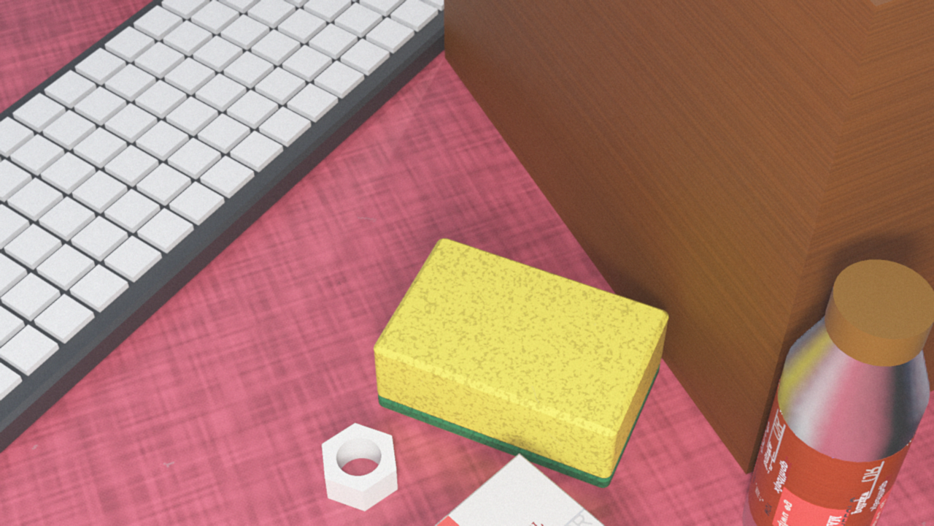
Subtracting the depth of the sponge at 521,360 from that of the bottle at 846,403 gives -0.09 meters.
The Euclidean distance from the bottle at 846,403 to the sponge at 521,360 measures 0.13 meters.
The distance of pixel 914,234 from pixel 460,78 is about 0.27 meters.
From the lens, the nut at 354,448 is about 0.52 meters away.
